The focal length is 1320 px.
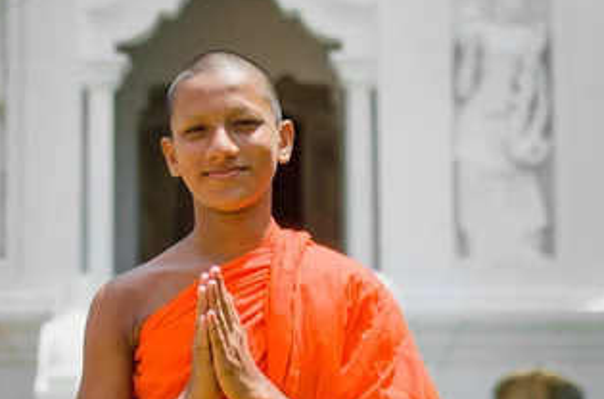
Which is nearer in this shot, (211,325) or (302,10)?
(211,325)

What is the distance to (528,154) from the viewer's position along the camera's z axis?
30.9 feet

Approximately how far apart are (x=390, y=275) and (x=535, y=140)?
1.40m

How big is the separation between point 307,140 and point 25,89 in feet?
13.2

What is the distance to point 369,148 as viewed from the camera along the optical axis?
9.56 m

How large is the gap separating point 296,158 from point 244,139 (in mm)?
10979

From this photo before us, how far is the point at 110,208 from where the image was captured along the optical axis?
31.1 feet

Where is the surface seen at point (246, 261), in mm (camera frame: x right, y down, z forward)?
(-93, 104, 2193)

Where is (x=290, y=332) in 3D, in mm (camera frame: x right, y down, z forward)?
(-18, 211, 2087)

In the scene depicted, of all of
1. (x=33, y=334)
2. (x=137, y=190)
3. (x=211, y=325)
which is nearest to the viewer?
(x=211, y=325)

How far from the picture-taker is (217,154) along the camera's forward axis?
213 centimetres

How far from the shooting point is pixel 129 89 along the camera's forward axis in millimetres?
12350

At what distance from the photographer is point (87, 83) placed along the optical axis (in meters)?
9.43

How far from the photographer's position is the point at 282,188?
13.3m

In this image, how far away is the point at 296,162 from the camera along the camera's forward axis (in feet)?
43.5

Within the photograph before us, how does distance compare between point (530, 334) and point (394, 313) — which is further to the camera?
point (530, 334)

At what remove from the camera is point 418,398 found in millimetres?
2144

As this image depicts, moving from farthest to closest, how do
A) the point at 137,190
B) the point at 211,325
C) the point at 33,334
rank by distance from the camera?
the point at 137,190 → the point at 33,334 → the point at 211,325

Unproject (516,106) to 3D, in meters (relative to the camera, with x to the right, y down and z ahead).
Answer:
(1.52, -0.66, 9.47)

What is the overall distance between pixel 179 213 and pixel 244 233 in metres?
10.9

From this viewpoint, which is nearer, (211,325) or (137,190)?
(211,325)

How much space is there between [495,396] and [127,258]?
5.10 meters

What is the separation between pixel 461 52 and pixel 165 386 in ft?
25.4
